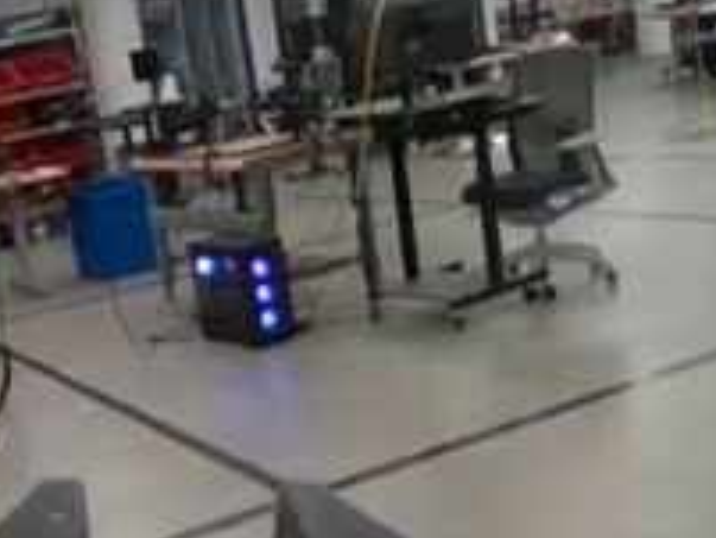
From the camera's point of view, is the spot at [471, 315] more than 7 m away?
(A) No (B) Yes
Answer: (A) No
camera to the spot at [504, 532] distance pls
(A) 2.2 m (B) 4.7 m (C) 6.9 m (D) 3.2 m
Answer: (D) 3.2 m
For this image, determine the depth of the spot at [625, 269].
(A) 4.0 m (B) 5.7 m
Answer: (B) 5.7 m
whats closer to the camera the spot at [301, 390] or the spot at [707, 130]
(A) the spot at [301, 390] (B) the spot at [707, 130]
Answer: (A) the spot at [301, 390]
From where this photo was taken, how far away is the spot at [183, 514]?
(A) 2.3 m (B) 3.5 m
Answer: (B) 3.5 m
